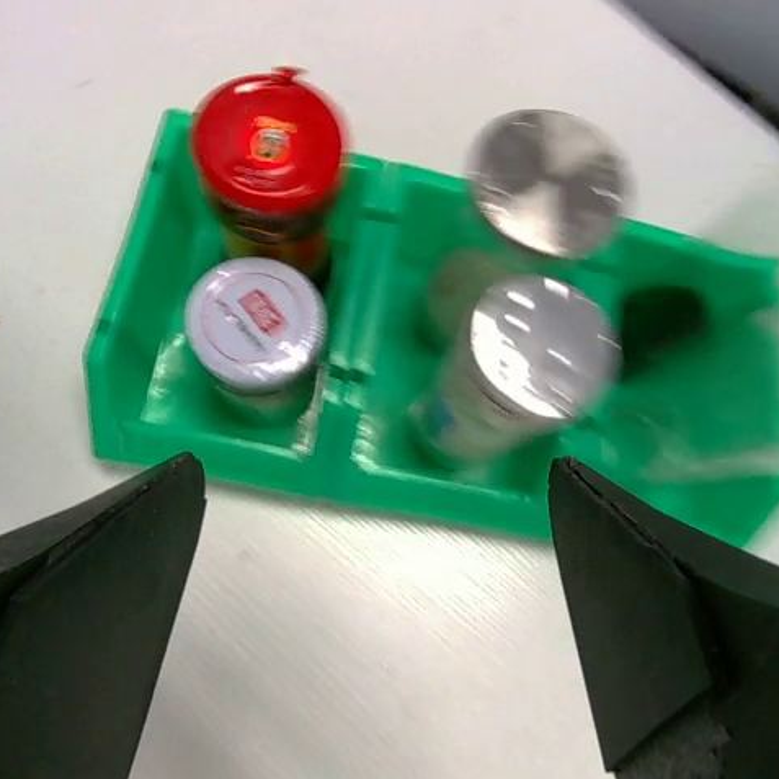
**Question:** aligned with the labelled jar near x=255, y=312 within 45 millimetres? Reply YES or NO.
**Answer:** NO

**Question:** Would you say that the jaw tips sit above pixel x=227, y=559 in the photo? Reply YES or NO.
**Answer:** YES

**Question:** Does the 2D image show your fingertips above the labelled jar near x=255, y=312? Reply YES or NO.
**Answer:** NO

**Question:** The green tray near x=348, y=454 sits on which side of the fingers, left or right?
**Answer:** left

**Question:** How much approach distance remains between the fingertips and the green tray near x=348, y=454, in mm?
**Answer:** 102 millimetres

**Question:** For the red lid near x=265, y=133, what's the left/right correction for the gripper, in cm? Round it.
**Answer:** left by 5 centimetres

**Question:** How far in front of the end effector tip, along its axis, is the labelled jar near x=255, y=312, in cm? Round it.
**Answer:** 13 centimetres

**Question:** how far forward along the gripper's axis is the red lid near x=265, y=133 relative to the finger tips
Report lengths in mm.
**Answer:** 176 millimetres

